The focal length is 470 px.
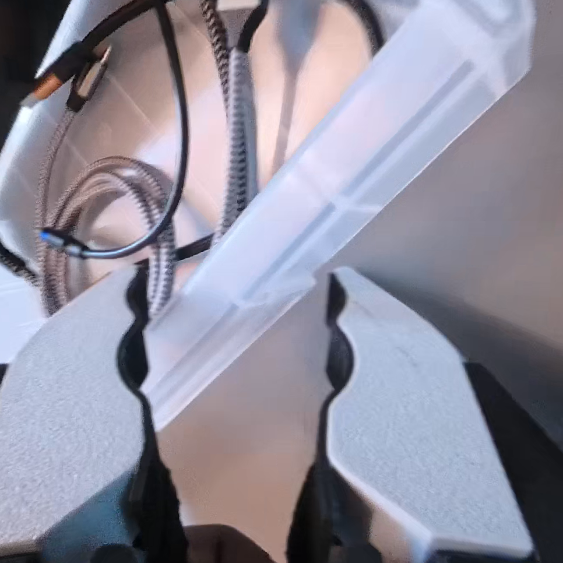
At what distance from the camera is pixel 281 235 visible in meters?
0.106

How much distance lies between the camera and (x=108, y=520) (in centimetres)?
6.3

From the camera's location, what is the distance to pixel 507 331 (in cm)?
12.6

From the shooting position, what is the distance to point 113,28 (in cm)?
15.8

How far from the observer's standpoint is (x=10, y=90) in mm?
175

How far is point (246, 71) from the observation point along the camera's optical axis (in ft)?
0.465

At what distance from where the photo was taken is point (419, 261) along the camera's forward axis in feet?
0.441

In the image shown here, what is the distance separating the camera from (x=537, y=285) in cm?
12.2

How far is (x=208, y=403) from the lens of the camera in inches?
6.86

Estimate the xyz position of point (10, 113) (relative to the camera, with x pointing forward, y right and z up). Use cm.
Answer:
(18.4, -11.0, 6.7)
